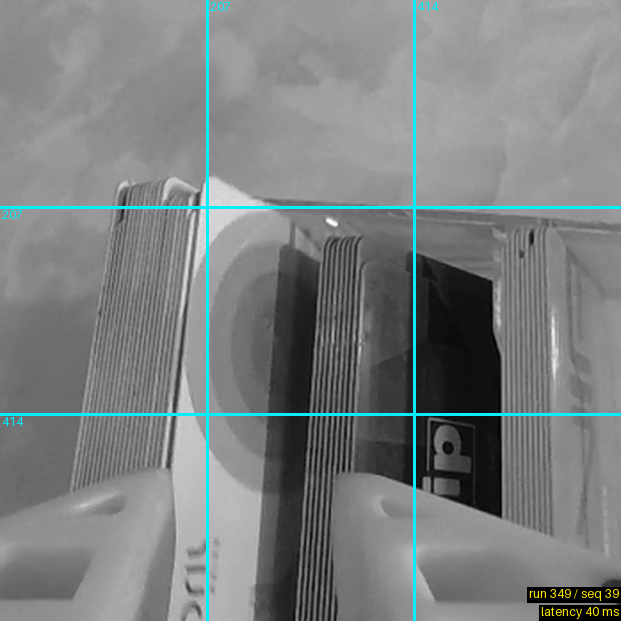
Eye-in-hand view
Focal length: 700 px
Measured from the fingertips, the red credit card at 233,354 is 3.5 centimetres away.
